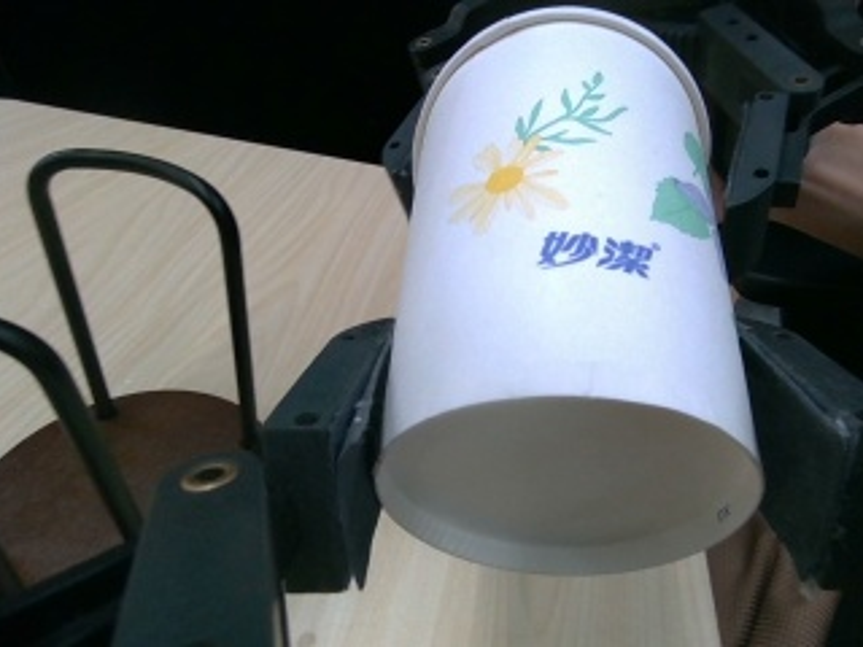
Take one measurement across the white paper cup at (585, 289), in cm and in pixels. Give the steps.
Actual size ≈ 4.4 cm
Edges: (397, 319), (720, 269)
Size in the image = √((720 - 397)² + (319 - 269)²) = 327 px
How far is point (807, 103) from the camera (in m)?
0.133
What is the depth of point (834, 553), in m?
0.068
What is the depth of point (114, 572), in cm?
6.1
